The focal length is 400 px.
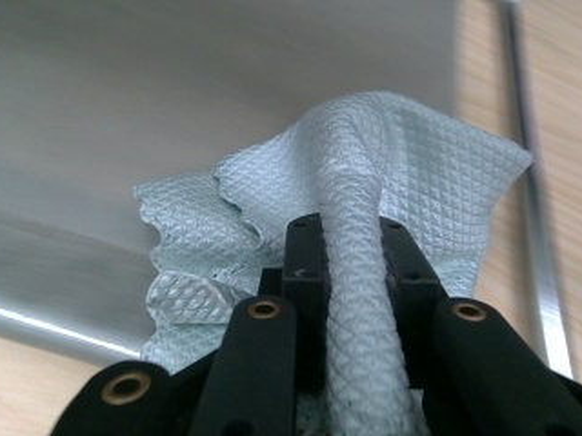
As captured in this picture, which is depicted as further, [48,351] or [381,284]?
[48,351]

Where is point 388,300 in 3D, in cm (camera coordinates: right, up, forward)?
(1.8, -1.5, 7.4)

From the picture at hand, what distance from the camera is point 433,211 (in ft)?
0.32

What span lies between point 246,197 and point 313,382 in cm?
5.1

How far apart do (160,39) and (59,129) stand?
0.06m

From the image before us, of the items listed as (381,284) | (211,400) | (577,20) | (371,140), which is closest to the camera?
(211,400)

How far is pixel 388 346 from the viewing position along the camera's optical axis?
66 mm

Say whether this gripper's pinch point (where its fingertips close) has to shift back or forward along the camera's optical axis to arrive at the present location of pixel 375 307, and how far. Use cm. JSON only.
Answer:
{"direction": "back", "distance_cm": 4.2}

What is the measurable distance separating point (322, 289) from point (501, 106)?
159 mm

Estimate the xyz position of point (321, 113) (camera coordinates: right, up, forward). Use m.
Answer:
(0.007, 0.026, 0.097)

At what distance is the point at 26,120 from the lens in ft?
0.44

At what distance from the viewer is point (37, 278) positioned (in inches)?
4.23

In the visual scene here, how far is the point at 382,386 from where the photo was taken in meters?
0.06

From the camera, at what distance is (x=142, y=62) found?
15.9cm

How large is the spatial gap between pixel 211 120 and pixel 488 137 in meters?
0.10

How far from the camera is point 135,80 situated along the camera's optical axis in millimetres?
153

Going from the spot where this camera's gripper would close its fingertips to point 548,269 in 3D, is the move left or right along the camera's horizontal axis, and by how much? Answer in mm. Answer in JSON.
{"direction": "right", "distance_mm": 77}

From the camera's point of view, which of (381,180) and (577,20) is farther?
(577,20)

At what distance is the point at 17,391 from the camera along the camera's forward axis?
9.3 centimetres

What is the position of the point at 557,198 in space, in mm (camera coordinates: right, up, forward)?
(107, 8, 155)

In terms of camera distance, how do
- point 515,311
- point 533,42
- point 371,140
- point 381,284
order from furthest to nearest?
point 533,42, point 515,311, point 371,140, point 381,284

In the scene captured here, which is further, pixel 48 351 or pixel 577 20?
pixel 577 20

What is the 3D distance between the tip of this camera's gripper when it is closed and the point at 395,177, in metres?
0.03

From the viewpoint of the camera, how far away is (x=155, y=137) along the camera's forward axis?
13.9 centimetres

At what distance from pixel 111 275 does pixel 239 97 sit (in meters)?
0.08

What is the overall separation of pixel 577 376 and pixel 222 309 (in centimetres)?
10.7

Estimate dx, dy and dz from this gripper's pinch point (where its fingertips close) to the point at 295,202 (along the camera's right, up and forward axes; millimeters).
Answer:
(-11, 10, -12)
